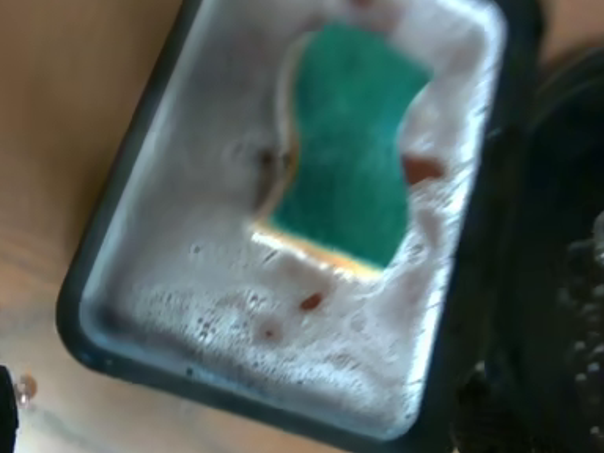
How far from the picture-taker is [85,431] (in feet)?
0.718

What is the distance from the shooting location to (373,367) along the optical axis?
0.858 ft

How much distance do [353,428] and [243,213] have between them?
0.117 meters

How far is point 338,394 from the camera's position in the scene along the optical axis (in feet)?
0.830

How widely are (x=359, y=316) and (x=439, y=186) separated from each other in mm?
86

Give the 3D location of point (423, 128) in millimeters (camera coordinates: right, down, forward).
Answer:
(67, -55, 293)

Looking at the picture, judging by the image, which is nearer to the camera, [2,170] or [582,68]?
[2,170]

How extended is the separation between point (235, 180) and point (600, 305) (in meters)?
0.234

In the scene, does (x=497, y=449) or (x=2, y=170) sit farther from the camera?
(x=2, y=170)

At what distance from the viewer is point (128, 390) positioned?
227 mm

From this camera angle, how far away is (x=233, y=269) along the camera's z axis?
0.243 metres

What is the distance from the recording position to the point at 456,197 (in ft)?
0.963

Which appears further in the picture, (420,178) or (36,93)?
(420,178)

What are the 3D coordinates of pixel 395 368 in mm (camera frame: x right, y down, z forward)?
(46, 71, 265)

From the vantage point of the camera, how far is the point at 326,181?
0.246m

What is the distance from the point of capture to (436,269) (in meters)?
0.282

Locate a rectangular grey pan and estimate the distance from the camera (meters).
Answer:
[186,167], 0.242 meters

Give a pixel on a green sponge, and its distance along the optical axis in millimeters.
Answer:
(349, 143), 253 millimeters

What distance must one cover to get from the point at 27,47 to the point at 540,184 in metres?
0.297
